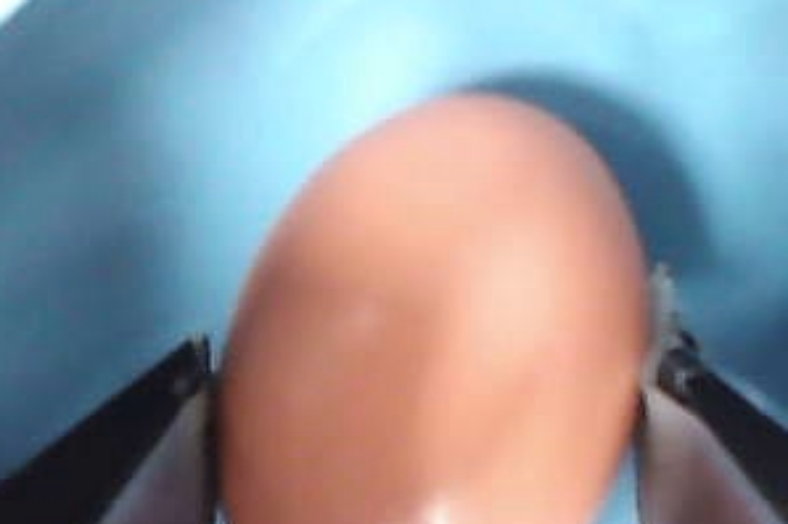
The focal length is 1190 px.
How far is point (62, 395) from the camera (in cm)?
13.1
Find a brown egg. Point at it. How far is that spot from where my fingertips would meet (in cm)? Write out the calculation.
Where the fingertips would meet: pixel (427, 367), depth ≈ 13.4 cm
Brown egg: pixel (440, 332), depth ≈ 11.1 cm
Forward = object depth - fingertip depth = 11.1 - 13.4 = -2.3 cm
Right of the fingertips ≈ 0.1 cm
Down from the fingertips ≈ -0.8 cm
Total distance = √(forward² + right² + down²) = √((-2.3)² + 0.1² + (-0.8)²) = 2.4 cm
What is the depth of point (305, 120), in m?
0.134
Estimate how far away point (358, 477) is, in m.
0.108
